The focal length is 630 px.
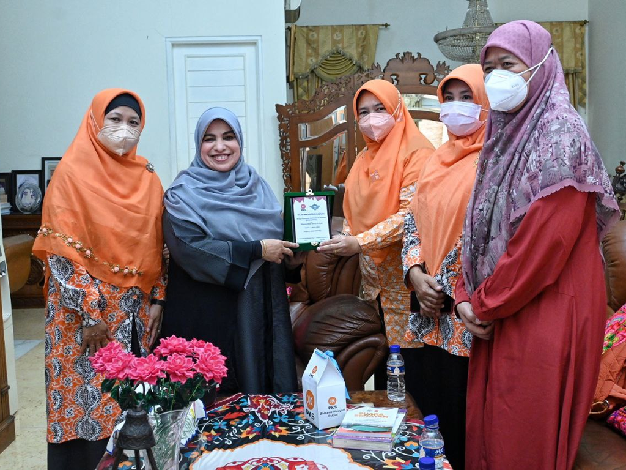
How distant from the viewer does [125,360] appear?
1249mm

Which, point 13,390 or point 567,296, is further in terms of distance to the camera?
point 13,390

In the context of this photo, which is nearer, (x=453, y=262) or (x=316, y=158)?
(x=453, y=262)

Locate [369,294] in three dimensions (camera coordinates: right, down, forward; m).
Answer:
(0.22, 0.23, 2.51)

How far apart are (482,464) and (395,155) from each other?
1.13 meters

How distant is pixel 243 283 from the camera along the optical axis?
2154mm

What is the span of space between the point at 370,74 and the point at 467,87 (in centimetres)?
303

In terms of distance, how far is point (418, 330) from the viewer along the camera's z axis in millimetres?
2115

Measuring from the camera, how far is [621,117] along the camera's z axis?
6.81 m

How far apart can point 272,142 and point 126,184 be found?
9.26 ft

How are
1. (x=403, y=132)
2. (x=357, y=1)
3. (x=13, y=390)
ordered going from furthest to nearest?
(x=357, y=1) > (x=13, y=390) > (x=403, y=132)

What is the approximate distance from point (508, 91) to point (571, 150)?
241 mm

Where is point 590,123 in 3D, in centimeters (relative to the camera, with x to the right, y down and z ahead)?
(334, -133, 761)

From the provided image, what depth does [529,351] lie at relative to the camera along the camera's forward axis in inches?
62.4

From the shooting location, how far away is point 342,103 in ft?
16.3

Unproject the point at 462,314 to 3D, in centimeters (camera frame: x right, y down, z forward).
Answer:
(42, 22, 179)

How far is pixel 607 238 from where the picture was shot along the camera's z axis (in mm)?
2375

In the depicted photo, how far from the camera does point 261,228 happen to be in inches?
88.9

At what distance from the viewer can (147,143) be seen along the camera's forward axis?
4.90 meters

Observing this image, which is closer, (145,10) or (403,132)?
(403,132)

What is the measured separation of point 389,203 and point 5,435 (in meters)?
2.10

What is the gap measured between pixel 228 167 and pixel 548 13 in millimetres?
6664

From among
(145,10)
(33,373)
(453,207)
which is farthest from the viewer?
(145,10)
